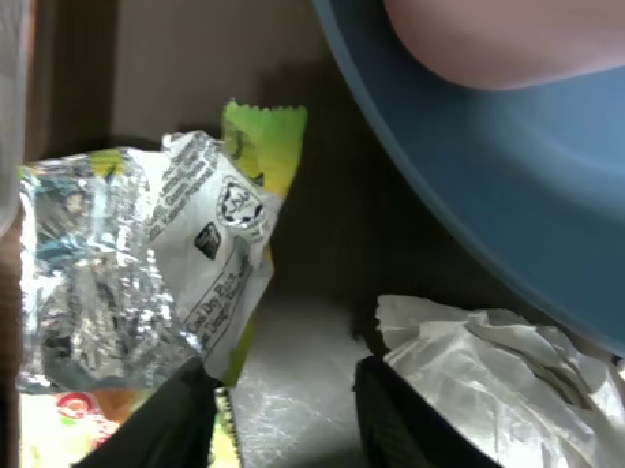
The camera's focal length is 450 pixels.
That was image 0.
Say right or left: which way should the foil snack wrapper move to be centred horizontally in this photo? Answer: Right
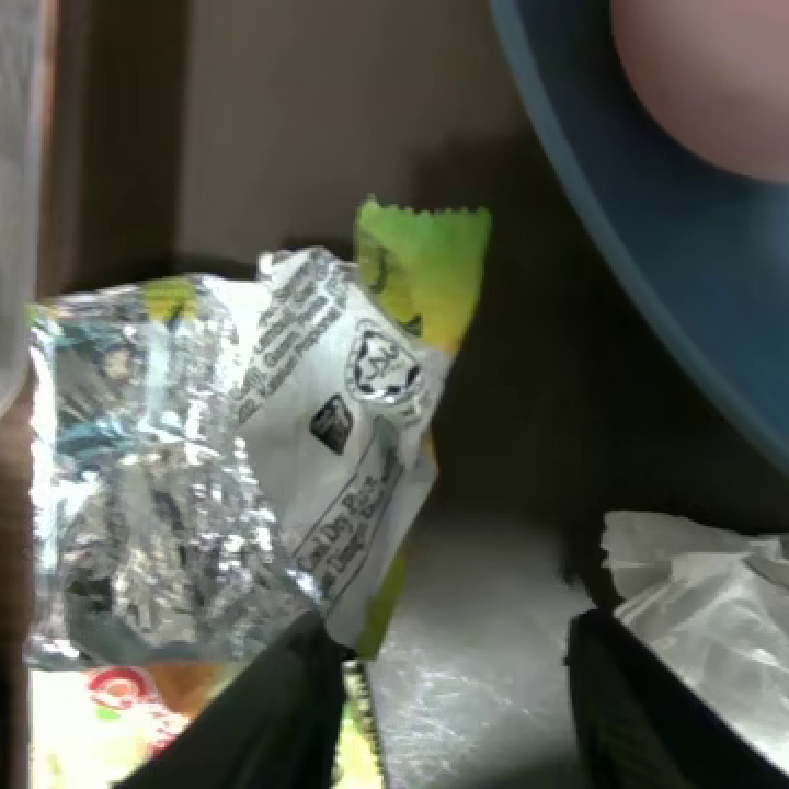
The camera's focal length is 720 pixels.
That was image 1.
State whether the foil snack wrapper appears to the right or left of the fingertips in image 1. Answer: Left
